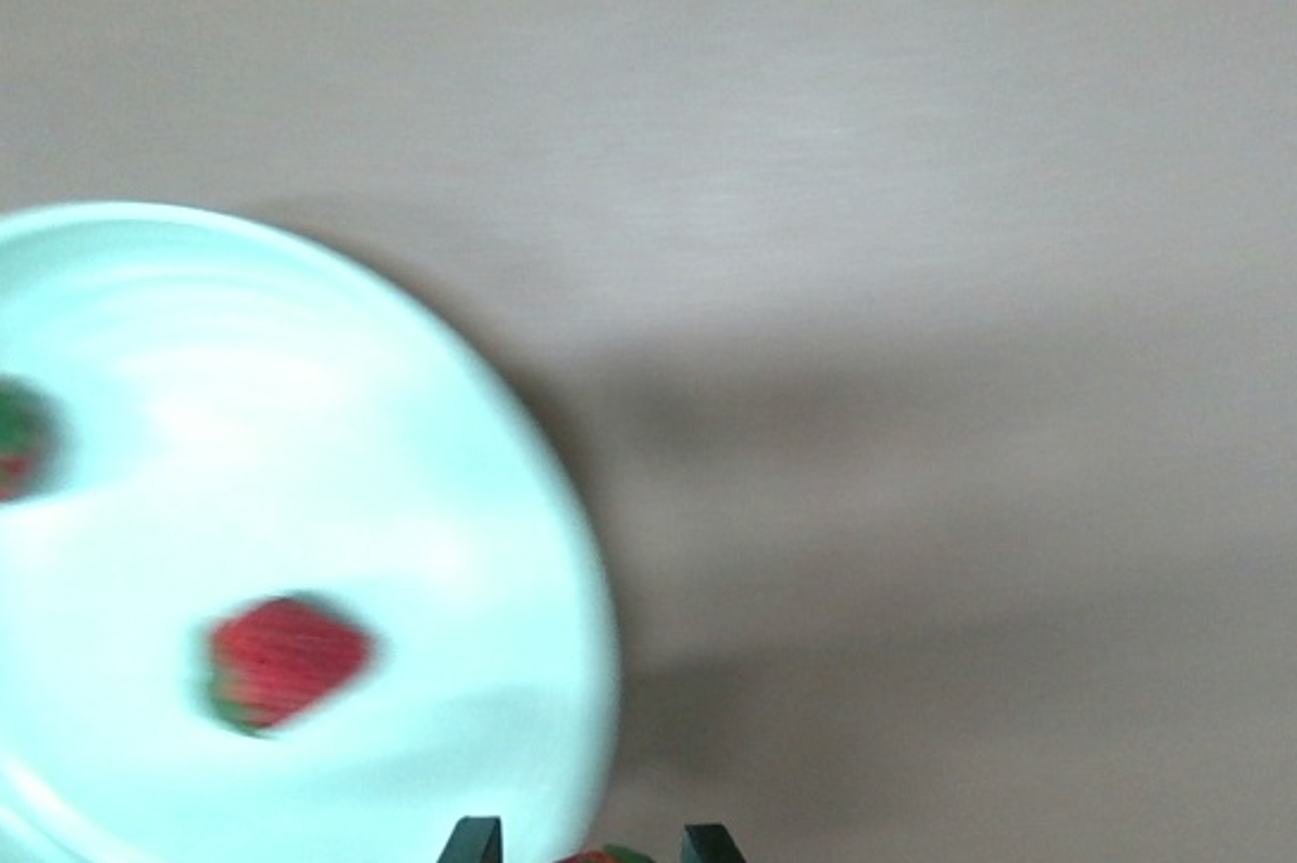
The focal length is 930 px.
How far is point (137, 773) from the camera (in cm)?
24.2
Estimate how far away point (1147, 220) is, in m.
0.197
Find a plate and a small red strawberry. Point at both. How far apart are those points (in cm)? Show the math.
Plate: pixel (277, 427), depth ≈ 21.9 cm
Small red strawberry: pixel (289, 652), depth ≈ 21.0 cm
Gap across the image ≈ 5.2 cm
Depth gap = 21.9 − 21.0 = 0.9 cm
Straight-line distance = √(gap across the image² + depth gap²) = √(5.2² + 0.9²) = 5.3 cm
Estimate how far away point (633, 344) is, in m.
0.212
